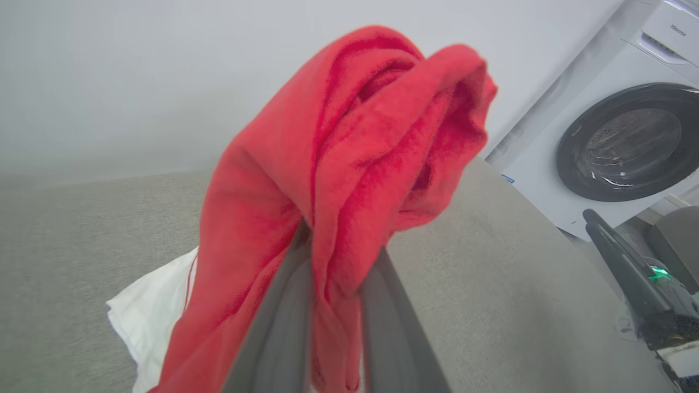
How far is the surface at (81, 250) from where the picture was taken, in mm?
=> approximately 241 mm
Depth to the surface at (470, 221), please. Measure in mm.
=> approximately 478 mm
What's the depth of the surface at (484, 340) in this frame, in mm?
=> approximately 322 mm
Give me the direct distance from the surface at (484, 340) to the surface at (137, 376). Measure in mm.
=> approximately 355 mm
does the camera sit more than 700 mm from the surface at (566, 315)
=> no
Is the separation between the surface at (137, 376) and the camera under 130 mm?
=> no
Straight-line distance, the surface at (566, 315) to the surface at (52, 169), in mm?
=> approximately 884 mm
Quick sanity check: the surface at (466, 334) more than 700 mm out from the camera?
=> no
